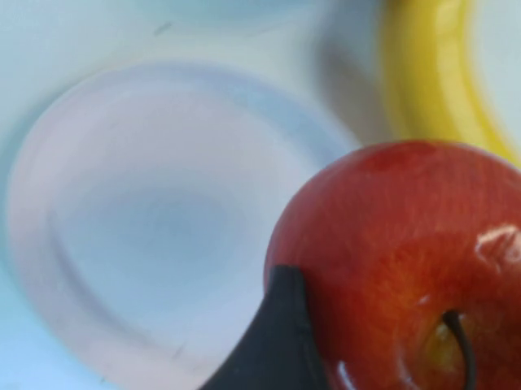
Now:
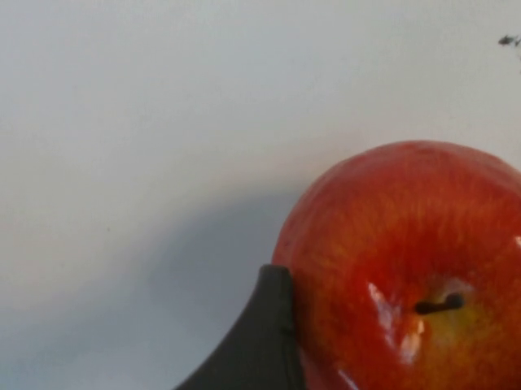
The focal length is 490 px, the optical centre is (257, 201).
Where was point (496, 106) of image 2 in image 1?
out of view
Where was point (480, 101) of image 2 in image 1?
out of view
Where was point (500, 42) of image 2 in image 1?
out of view
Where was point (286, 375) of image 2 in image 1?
on the gripper
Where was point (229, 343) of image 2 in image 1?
on the gripper
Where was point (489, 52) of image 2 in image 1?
out of view
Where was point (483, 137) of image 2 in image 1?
out of view
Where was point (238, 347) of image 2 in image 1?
on the gripper
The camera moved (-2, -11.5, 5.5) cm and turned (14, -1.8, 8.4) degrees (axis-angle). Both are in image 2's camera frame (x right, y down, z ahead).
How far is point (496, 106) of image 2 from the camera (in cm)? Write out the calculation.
Same point in image 1: out of view, so can't triangulate
Estimated depth ≈ 16.9 cm
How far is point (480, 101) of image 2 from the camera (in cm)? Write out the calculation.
Same point in image 1: out of view, so can't triangulate
Estimated depth ≈ 17.0 cm
